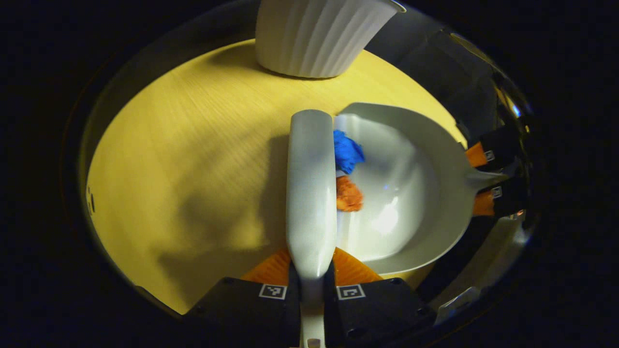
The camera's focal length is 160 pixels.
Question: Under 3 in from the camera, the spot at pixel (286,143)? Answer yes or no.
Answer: no

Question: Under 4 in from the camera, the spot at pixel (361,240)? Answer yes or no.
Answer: no

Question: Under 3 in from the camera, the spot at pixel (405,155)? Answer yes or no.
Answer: no

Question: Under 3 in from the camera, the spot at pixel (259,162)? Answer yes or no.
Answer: no

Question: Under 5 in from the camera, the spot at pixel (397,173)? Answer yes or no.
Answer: no

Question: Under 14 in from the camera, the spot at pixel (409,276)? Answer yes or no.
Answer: yes

